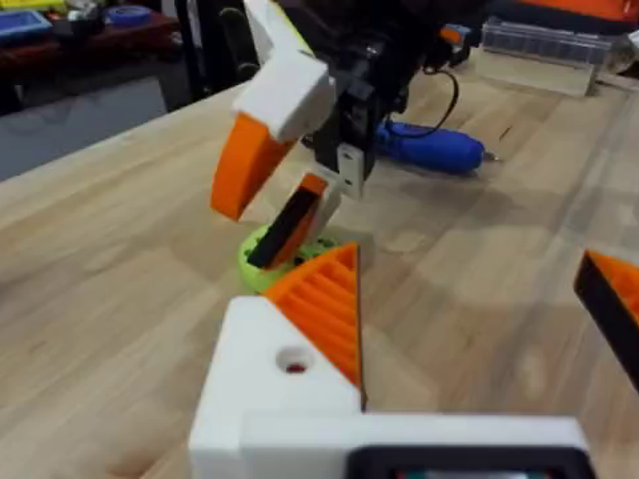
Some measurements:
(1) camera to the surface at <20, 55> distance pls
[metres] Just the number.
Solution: 1.266
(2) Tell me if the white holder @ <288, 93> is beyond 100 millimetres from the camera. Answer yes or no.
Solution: Yes
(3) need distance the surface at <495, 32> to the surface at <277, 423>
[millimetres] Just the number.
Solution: 784
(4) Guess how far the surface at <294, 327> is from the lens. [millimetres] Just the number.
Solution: 160
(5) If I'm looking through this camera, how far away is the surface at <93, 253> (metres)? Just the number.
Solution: 0.464
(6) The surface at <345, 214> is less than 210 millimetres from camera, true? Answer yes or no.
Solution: No
